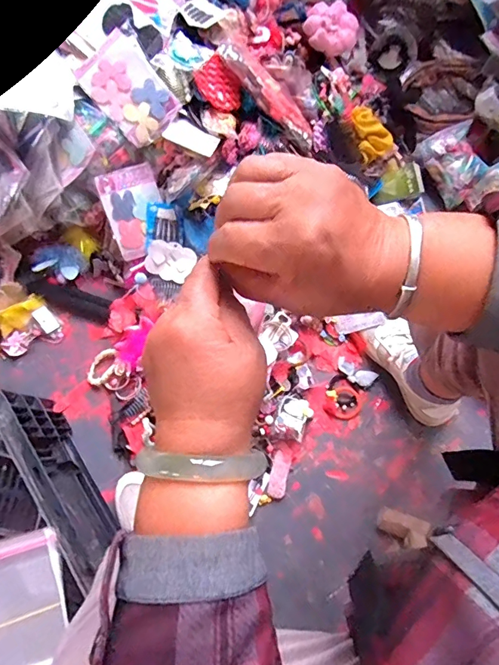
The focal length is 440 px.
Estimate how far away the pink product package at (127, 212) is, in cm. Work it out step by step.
Edges: (114, 170), (143, 257)
True size ~ 15.3 cm
Size in pixels = sqrt((143 - 114)**2 + (257 - 170)**2) = 92 px
Depth = focal length * true size / size in pixels = 440 * 15.3 / 92 = 73.2 cm
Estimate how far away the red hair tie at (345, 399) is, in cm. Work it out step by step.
Edges: (324, 403), (362, 403)
True size ~ 6.5 cm
Size in pixels = 362 - 324 = 38 px
Depth = focal length * true size / size in pixels = 440 * 6.5 / 38 = 75.3 cm
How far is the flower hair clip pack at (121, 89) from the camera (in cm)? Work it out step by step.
Edges: (97, 51), (165, 129)
True size ~ 15.8 cm
Size in pixels = sqrt((165 - 97)**2 + (129 - 51)**2) = 103 px
Depth = focal length * true size / size in pixels = 440 * 15.8 / 103 = 67.5 cm
